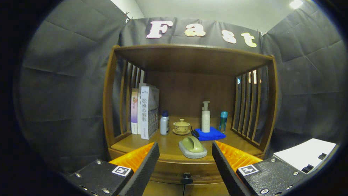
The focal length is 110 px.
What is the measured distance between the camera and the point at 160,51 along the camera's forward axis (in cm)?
35.8

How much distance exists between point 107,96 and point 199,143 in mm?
352

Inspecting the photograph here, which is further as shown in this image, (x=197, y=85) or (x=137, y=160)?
(x=197, y=85)

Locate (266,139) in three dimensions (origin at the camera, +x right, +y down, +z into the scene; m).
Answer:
(0.310, 0.168, 0.273)

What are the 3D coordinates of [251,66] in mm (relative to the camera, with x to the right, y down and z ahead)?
(325, -155, 391)

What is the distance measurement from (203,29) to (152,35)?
0.67 metres

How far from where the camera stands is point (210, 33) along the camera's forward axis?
1189mm

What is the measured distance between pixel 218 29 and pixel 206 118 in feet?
4.54

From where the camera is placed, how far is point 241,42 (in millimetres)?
1148

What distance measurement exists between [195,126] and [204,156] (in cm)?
32.1

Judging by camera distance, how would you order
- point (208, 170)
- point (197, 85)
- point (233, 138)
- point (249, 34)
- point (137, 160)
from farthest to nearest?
point (249, 34) → point (197, 85) → point (233, 138) → point (208, 170) → point (137, 160)

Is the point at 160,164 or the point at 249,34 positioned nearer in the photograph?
the point at 160,164

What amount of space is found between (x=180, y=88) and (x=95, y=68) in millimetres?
756

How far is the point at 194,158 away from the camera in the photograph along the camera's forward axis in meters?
0.31

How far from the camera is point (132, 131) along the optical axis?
500mm

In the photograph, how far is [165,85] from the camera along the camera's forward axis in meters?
0.66

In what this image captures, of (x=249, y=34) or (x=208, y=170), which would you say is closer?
(x=208, y=170)

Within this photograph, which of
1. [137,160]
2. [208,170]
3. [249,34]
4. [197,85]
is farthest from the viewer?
[249,34]

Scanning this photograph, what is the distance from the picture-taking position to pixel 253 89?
44.0cm

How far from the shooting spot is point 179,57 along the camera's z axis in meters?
0.40

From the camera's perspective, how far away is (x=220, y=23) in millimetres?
1194

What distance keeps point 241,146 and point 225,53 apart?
410 millimetres

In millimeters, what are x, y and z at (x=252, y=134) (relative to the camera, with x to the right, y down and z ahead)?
(323, 185, 380)
